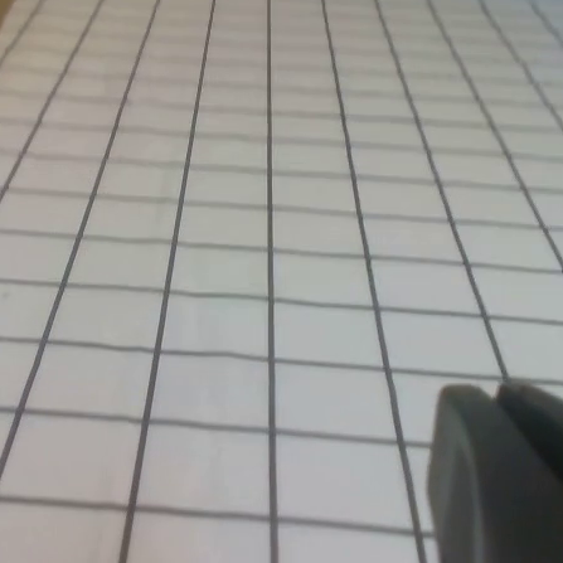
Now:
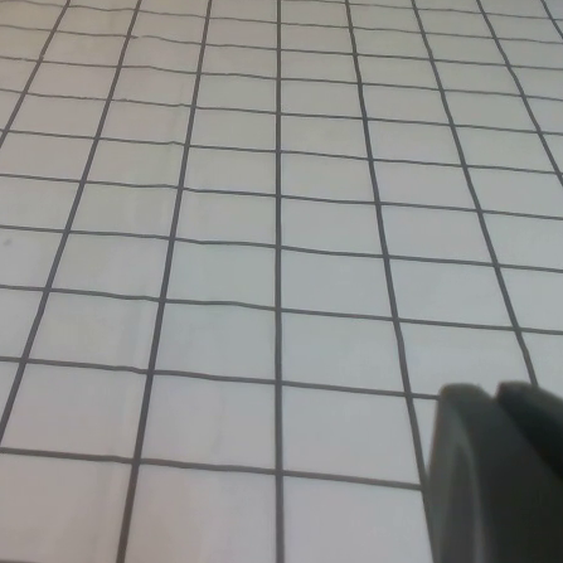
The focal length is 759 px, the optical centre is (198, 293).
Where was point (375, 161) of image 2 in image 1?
[365, 217]
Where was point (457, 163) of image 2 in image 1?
[444, 218]
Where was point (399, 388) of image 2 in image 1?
[392, 436]
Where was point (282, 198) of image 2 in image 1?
[274, 252]
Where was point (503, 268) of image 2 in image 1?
[492, 320]
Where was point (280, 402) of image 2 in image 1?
[274, 450]
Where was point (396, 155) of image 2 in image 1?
[384, 209]
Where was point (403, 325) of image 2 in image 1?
[395, 375]
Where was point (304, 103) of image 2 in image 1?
[294, 163]
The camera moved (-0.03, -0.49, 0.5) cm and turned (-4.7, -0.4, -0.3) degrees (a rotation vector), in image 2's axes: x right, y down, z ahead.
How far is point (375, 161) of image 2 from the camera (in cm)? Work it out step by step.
Match in image 1: (365, 217)
Lens distortion: small
Without the rotation = (365, 217) rotated by (4.7, 0.4, 0.3) degrees = (373, 154)
Shift in y = 154 − 161 = -7 px, too small to triangulate
Estimated depth ≈ 38.1 cm
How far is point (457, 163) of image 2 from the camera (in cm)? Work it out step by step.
Match in image 1: (444, 218)
Lens distortion: small
Without the rotation = (444, 218) rotated by (4.7, 0.4, 0.3) degrees = (453, 156)
Shift in y = 156 − 163 = -7 px, too small to triangulate
Estimated depth ≈ 38.3 cm
